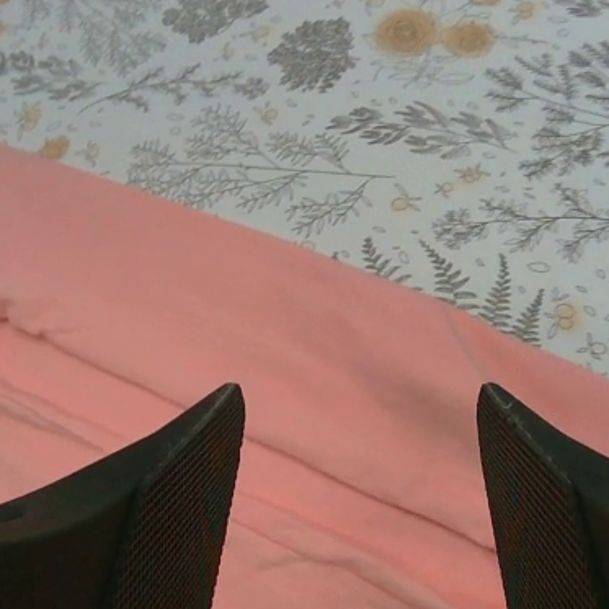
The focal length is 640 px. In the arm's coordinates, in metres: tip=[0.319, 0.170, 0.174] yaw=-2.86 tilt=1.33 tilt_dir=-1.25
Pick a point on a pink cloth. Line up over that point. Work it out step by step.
Pink cloth: at (40, 309)
Going straight down, the gripper lands at: (420, 505)
Gap right in the picture ≈ -0.201 m
Gap up in the picture ≈ 0.106 m
Picture right, in the arm's axes = (cos(yaw), sin(yaw)) = (cos(-2.86), sin(-2.86)) = (-0.961, -0.278)
Picture up, in the arm's axes = (-sin(yaw), cos(yaw)) = (0.278, -0.961)
Move = gap right × picture right + gap up × picture up = -0.201 × (-0.961, -0.278) + 0.106 × (0.278, -0.961) = (0.223, -0.046) m
Target = tip + move = (0.319, 0.170) + (0.223, -0.046) = (0.542, 0.124) m
Distance to move = √(0.223² + (-0.046)²) = 0.228 m
Lined up to begin with (within 0.02 m)? 0.228 ≥ 0.02, so no
